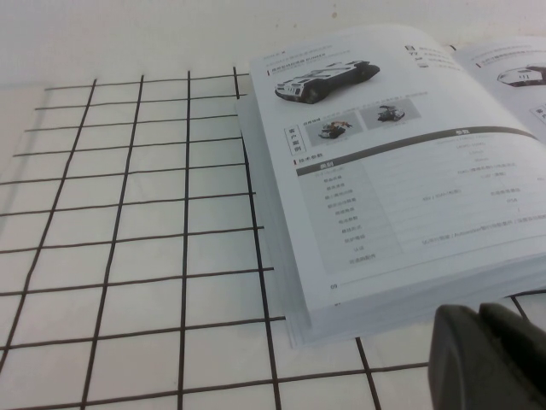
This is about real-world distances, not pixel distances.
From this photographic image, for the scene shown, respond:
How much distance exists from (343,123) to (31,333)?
10.03 inches

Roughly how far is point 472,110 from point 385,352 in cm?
19.7

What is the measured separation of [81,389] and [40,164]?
0.241 metres

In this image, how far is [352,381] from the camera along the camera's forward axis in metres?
0.274

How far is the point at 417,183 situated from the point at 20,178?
326 millimetres

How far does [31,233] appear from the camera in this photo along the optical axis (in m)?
0.382

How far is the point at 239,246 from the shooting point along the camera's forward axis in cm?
35.8

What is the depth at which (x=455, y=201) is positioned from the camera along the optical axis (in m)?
0.307

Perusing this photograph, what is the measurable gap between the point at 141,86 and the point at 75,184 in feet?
0.565

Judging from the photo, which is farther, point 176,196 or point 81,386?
point 176,196

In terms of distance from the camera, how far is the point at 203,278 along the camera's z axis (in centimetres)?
33.7

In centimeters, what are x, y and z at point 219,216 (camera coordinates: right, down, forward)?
(-4.1, 0.7, 38.4)

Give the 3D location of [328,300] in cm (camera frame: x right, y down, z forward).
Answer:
(3.0, 5.3, 28.9)

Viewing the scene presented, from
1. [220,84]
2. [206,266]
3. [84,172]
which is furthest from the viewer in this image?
[220,84]

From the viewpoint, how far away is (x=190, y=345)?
29.7cm

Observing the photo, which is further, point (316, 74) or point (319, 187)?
point (316, 74)

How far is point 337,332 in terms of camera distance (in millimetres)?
293

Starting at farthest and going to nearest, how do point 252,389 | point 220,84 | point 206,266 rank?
1. point 220,84
2. point 206,266
3. point 252,389

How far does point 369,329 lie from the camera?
29.4 cm

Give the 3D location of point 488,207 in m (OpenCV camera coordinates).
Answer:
(0.125, 0.000, 0.300)

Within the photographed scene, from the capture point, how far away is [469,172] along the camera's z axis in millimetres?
323

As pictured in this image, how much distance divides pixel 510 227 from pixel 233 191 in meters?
0.205

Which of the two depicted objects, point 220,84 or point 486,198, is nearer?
point 486,198
